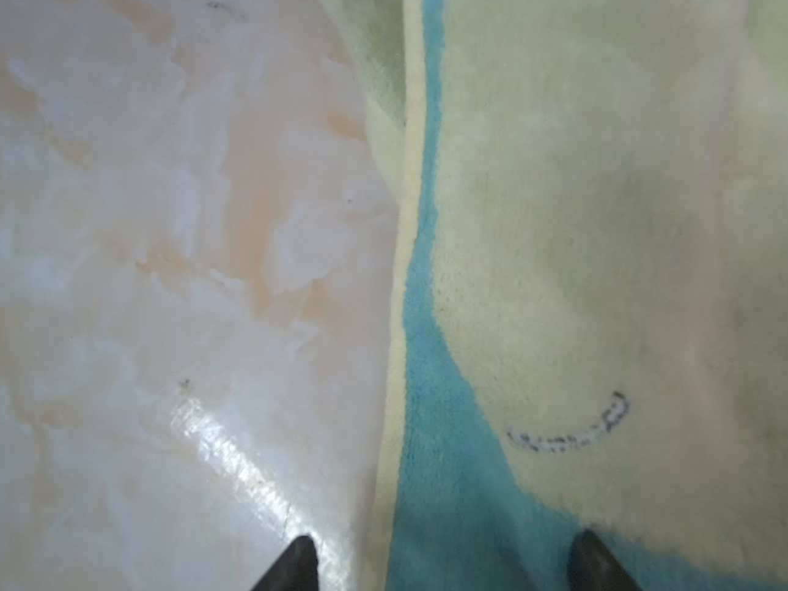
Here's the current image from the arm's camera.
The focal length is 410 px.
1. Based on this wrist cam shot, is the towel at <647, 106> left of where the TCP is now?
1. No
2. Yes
1
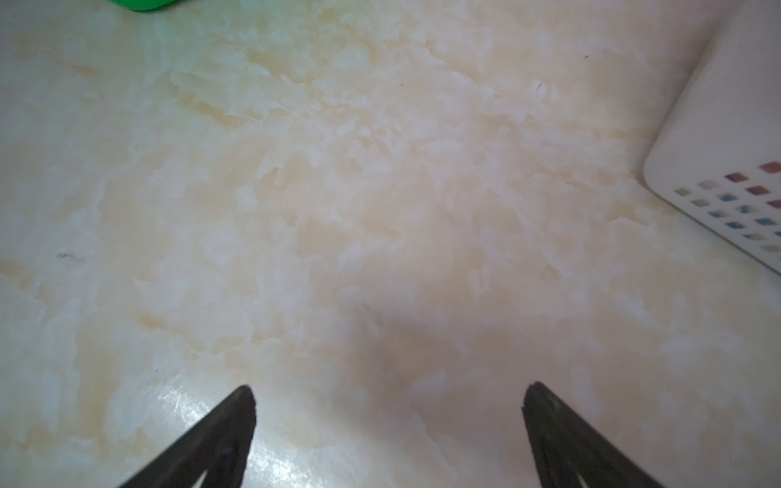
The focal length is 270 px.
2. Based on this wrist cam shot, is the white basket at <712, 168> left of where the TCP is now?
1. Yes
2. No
2
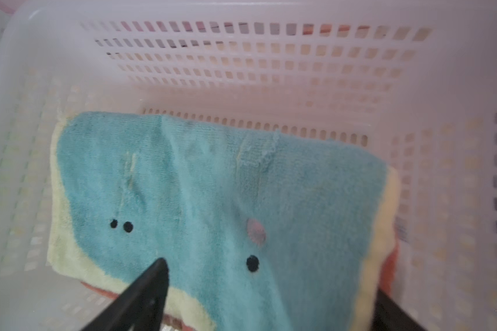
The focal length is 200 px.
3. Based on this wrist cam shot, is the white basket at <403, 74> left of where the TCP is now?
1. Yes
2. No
2
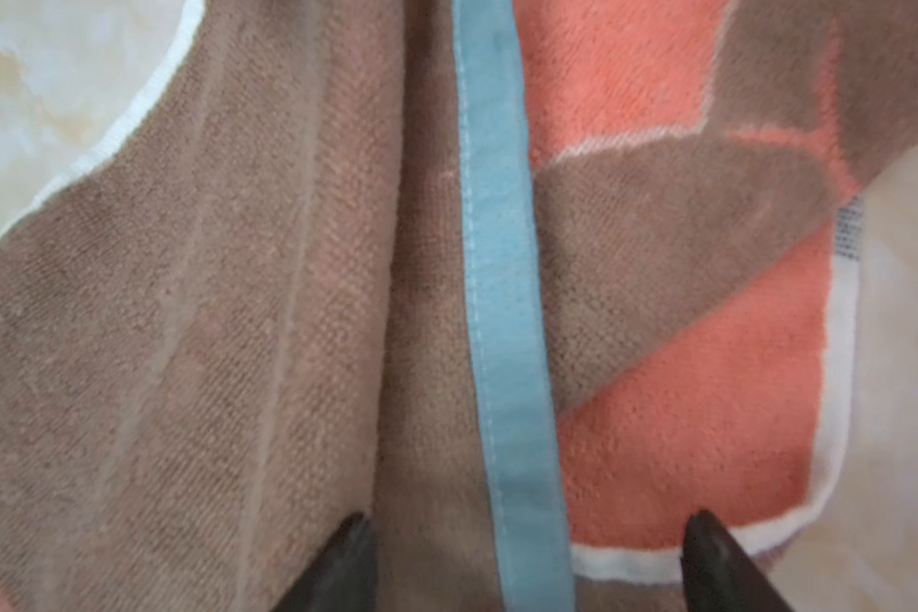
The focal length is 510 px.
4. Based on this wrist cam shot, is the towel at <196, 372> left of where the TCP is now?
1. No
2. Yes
2
